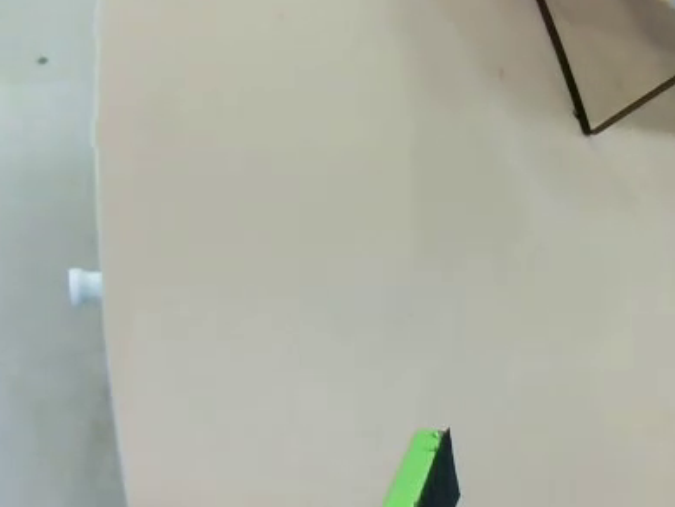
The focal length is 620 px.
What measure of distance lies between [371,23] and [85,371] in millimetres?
878

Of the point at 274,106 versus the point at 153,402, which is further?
the point at 274,106

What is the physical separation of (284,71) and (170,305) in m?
0.199

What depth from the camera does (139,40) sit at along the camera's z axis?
15.44 inches

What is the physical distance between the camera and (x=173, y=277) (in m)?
0.345

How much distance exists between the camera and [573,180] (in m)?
0.597

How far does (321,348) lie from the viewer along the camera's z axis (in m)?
0.371

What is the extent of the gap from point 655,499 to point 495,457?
213 mm

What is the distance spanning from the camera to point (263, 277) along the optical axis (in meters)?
0.371

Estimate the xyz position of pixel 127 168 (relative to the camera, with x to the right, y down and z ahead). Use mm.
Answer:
(-125, -51, 356)

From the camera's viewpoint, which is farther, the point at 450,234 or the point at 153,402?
the point at 450,234

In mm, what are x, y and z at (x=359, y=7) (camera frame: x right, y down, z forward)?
(17, -215, 519)

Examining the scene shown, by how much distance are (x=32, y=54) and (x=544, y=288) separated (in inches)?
49.58

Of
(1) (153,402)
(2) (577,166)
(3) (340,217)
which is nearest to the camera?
(1) (153,402)

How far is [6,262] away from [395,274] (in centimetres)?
96.2

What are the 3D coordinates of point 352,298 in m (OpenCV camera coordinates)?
(0.009, 0.029, 0.397)

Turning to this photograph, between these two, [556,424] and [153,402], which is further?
[556,424]

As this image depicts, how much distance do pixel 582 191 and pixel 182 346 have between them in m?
0.440

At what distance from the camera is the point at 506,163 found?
1.777 ft

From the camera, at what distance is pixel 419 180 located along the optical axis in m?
0.470

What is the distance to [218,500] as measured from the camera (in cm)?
30.7

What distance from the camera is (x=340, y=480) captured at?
13.54 inches

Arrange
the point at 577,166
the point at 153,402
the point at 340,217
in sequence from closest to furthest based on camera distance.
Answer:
the point at 153,402
the point at 340,217
the point at 577,166
